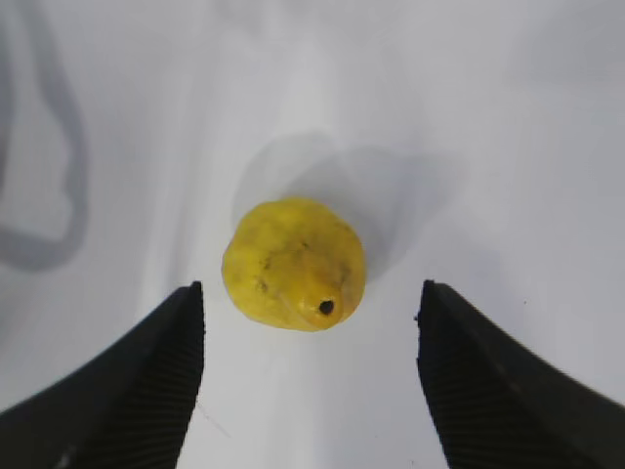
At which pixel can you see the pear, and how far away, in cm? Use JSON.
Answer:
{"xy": [292, 259], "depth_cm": 22.3}

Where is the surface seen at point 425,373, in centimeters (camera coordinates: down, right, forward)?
(3.8, 2.7, 11.7)

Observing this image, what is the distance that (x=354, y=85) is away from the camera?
0.289 m

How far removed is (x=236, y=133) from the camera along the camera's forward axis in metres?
0.285

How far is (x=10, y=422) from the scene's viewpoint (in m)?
0.066

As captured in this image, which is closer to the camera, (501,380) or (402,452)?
(501,380)

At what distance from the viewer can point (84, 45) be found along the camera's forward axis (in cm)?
28.3

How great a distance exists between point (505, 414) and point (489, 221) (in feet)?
0.746

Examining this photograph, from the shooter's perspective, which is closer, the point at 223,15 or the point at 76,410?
the point at 76,410

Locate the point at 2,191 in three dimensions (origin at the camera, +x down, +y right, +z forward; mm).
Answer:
(-14, -178, 275)

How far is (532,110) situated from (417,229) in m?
0.100

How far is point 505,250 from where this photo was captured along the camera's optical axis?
0.287 metres

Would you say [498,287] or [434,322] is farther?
[498,287]

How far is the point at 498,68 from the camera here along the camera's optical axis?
11.51 inches

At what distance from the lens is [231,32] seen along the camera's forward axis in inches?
11.30

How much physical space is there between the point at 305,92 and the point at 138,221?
0.408 ft

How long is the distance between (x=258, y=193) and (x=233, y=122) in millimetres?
45

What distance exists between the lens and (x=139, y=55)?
0.932 ft
